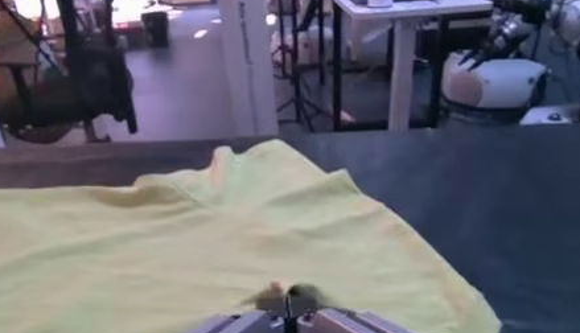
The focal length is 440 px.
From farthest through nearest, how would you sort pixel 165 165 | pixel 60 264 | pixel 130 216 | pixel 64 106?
1. pixel 64 106
2. pixel 165 165
3. pixel 130 216
4. pixel 60 264

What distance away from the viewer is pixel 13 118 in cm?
174.4

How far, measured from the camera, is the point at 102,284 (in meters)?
0.318

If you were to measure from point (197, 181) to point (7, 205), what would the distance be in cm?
20.3

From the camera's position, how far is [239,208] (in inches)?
15.79

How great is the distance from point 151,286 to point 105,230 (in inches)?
3.99

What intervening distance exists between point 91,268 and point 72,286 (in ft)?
0.072

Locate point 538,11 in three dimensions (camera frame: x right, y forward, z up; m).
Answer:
(0.705, 1.309, 0.439)

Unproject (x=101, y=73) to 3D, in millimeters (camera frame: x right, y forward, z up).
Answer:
(-807, 1836, 396)

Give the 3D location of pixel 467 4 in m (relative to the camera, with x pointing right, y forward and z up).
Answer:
(0.480, 1.243, 0.438)

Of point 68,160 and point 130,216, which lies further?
point 68,160

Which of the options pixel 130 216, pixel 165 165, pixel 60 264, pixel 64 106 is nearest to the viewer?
pixel 60 264

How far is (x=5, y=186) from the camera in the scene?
1.560 feet

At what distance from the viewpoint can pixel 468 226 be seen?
358 millimetres

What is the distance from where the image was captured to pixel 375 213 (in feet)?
1.247

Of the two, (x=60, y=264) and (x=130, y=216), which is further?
(x=130, y=216)

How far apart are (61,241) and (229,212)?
15.3 centimetres

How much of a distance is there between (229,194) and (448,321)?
232 millimetres

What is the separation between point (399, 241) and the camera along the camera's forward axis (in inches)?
13.51

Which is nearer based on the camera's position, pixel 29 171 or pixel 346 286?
pixel 346 286

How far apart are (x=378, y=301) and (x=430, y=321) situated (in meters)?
0.034

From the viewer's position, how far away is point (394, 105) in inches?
55.00

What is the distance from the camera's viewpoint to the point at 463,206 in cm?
38.4
